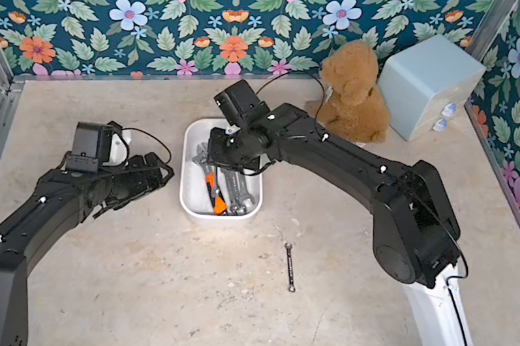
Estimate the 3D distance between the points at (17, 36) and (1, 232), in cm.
76.6
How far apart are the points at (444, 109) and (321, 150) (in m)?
0.557
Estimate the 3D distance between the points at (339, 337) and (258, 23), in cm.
69.6
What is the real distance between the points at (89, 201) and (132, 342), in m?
0.319
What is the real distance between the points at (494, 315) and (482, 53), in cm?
61.8
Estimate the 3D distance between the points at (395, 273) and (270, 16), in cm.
69.8
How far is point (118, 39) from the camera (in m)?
1.181
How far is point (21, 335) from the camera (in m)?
0.484
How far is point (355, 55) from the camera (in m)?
0.995
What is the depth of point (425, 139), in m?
1.101
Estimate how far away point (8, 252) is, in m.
0.487
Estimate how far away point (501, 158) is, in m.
1.112
